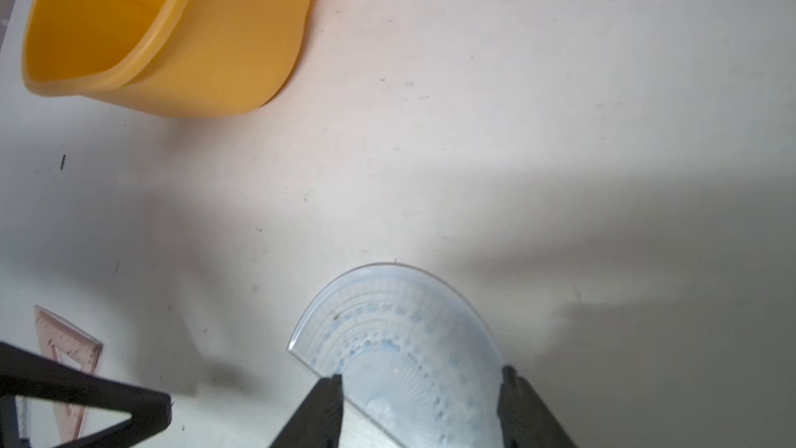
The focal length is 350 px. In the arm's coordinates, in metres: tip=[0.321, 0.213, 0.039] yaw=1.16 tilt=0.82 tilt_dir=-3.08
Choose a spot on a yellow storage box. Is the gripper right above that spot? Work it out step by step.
Yellow storage box: at (169, 13)
Spot straight below the gripper: (454, 373)
Offset right in the image: about -0.077 m
Offset up in the image: about 0.112 m
Image right, in the arm's axes = (cos(yaw), sin(yaw)) = (cos(1.16), sin(1.16)) = (0.399, 0.917)
Image up, in the arm's axes = (-sin(yaw), cos(yaw)) = (-0.917, 0.399)
Move = offset right * image right + offset up * image up = -0.077 * (0.399, 0.917) + 0.112 * (-0.917, 0.399) = (-0.133, -0.026) m
Goal = tip + move = (0.321, 0.213) + (-0.133, -0.026) = (0.188, 0.187) m
Length of the move = sqrt((-0.133)^2 + (-0.026)^2) = 0.136 m
Lined up (within 0.02 m)? 0.136 >= 0.02, so no
